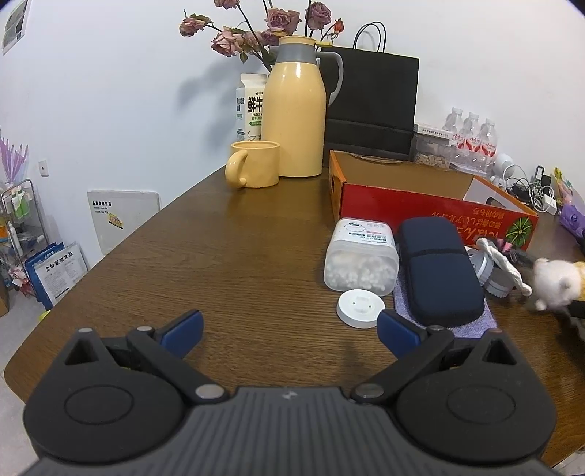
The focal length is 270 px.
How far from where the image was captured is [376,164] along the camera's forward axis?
1.655 ft

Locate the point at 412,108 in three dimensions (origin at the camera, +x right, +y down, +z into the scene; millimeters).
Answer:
(306, -343, 579)

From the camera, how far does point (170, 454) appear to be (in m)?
0.036

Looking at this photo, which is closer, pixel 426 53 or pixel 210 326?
pixel 210 326

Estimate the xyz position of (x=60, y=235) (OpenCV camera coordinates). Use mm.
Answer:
(-1312, -49, 1138)

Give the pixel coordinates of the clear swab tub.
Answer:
(360, 260)

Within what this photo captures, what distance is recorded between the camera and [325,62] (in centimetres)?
57.8

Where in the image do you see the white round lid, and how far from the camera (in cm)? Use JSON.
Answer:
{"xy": [360, 307], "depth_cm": 21.6}

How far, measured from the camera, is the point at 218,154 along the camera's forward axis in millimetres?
836

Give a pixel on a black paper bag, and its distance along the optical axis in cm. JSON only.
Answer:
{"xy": [369, 110], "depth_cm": 61.1}

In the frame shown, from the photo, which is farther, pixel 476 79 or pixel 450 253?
pixel 476 79

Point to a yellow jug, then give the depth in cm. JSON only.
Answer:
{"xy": [292, 113], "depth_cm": 50.6}

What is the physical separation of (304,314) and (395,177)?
0.402m

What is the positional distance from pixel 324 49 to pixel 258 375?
71.1 cm

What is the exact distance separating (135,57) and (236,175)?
76.1 cm

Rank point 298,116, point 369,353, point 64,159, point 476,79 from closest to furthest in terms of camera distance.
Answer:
point 369,353 → point 298,116 → point 476,79 → point 64,159

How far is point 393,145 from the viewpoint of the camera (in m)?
0.637

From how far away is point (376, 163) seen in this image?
0.504 metres

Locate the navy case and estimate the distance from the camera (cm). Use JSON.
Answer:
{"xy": [438, 271], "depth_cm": 22.2}

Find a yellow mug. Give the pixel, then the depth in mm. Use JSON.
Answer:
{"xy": [256, 164], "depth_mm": 479}

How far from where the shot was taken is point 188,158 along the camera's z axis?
0.855 m

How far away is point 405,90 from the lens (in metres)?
0.564

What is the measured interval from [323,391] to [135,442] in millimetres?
45
